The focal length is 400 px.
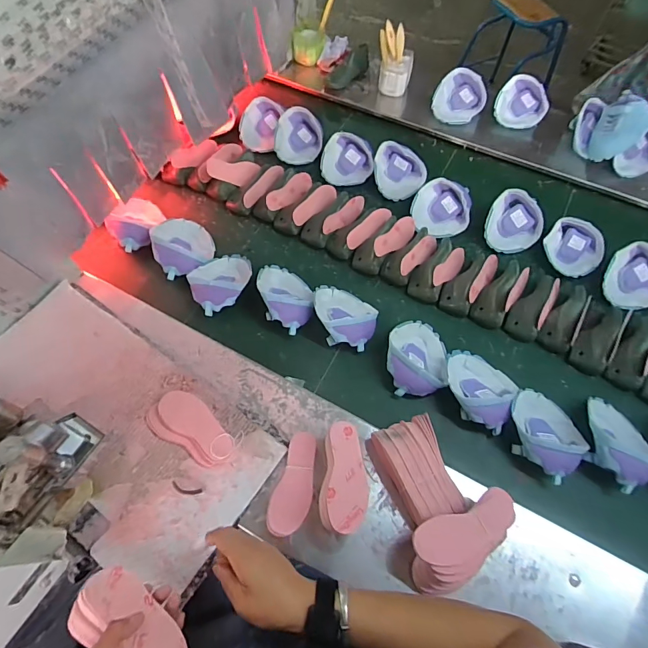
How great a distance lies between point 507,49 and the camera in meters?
2.301

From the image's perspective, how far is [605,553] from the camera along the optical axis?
0.599 metres

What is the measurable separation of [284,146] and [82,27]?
0.511 m

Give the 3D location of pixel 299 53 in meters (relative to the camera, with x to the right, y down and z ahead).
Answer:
(-0.075, -0.806, 1.180)

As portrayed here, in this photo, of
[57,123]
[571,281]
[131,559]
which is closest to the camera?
[131,559]

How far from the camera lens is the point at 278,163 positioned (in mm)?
1011

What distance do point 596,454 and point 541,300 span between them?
0.306 m

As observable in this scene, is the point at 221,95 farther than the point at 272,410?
Yes

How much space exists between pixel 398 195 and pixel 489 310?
0.372 meters

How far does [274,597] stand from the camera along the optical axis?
421mm

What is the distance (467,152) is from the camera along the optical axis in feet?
3.569

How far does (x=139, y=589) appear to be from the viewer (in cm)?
45.1

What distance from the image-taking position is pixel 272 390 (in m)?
0.725

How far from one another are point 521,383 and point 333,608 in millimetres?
540

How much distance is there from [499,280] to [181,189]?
2.610 feet

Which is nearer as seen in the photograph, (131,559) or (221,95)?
(131,559)

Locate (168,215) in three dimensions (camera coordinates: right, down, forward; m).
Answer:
(-0.385, -0.270, 0.979)

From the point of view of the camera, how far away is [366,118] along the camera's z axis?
1.163m

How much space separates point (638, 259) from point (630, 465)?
1.611 ft

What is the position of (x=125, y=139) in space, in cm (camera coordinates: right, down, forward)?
(-39.9, -37.1, 79.4)

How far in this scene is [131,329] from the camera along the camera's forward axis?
0.766 metres

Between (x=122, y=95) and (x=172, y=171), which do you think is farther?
(x=172, y=171)

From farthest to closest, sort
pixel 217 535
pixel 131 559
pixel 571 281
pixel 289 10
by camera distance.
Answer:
1. pixel 289 10
2. pixel 571 281
3. pixel 131 559
4. pixel 217 535
